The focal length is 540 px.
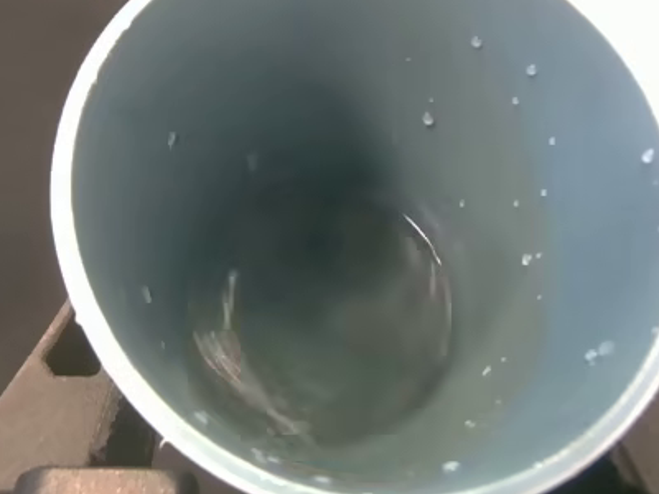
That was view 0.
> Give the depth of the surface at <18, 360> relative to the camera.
274 mm
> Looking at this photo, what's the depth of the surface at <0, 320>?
284 mm
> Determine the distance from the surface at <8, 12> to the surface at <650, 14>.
497 mm
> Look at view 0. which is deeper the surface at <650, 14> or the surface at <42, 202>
The surface at <650, 14>
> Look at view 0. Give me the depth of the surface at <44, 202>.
329 mm
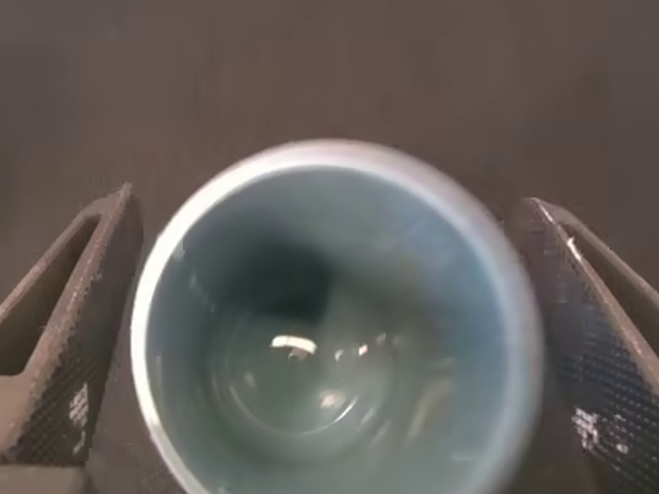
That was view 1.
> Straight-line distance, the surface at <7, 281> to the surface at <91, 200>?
42 mm
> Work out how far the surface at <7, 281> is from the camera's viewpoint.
184 mm
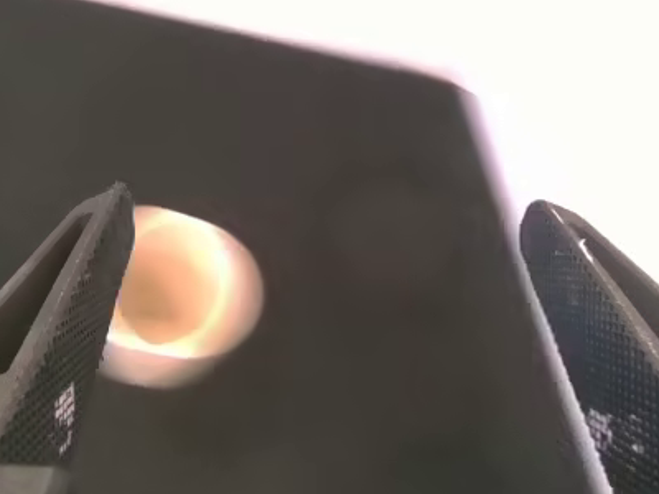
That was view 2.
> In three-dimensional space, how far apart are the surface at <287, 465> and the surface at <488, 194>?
347 mm
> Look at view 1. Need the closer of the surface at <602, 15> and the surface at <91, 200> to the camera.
The surface at <91, 200>
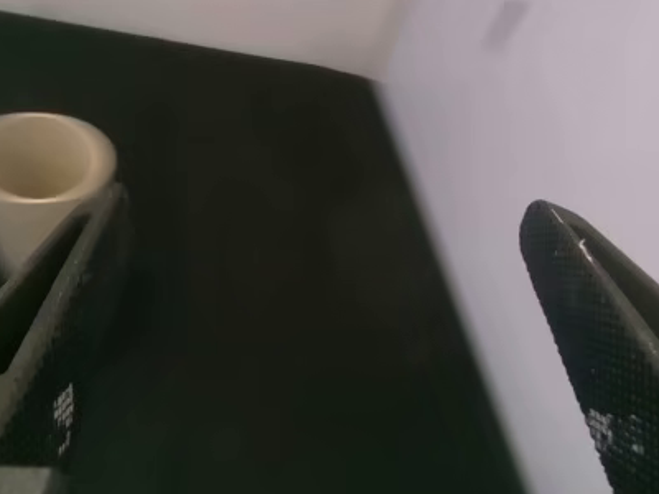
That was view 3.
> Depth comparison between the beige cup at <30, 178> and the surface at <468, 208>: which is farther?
The surface at <468, 208>
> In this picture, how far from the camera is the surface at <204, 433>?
343 mm
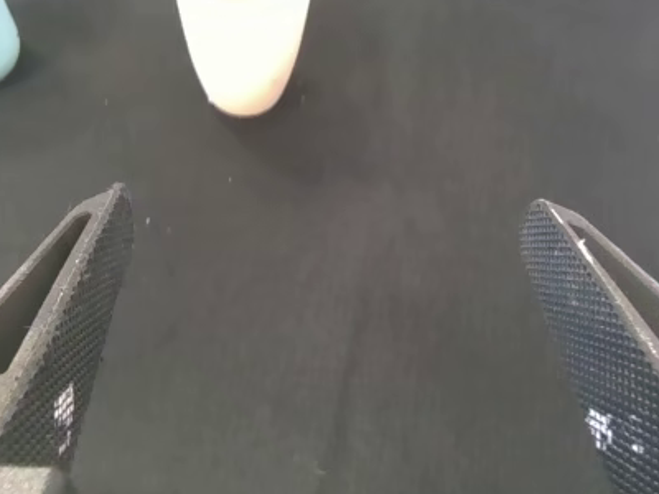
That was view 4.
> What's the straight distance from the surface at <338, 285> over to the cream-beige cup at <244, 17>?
156 mm
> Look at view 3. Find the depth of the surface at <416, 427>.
405 mm
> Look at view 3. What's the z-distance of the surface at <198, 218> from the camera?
450 mm
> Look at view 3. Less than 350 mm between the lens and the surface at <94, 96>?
No
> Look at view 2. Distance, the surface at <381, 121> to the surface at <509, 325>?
233 mm
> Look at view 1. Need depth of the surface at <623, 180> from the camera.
231 mm
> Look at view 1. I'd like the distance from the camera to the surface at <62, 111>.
203 mm
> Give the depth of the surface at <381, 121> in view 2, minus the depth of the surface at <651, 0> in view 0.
169 mm
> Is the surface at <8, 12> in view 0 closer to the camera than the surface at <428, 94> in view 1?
No
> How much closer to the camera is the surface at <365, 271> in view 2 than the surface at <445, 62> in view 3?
126 mm
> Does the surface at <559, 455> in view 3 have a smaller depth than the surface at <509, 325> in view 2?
Yes
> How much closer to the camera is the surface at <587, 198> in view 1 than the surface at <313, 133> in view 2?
275 mm
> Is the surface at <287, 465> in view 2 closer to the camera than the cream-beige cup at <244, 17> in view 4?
No
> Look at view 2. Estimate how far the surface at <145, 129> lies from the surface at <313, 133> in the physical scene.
155 mm
